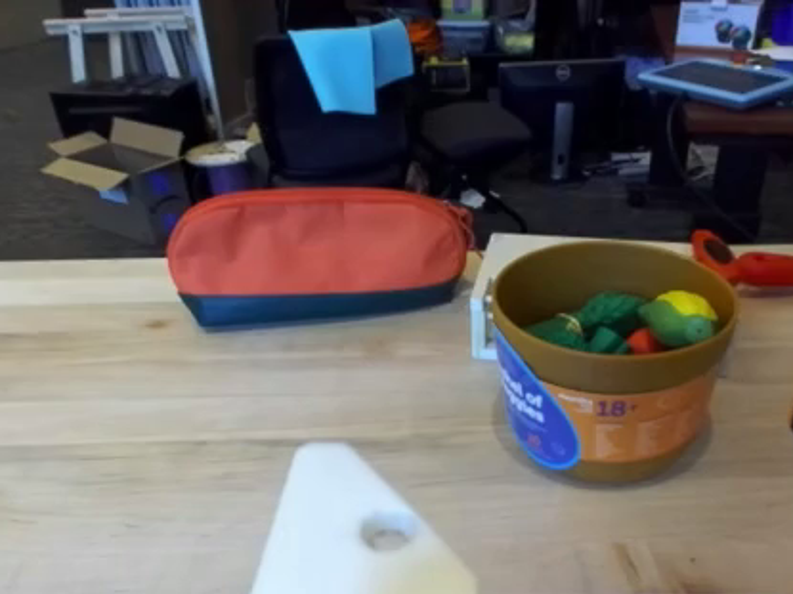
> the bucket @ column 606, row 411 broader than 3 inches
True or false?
true
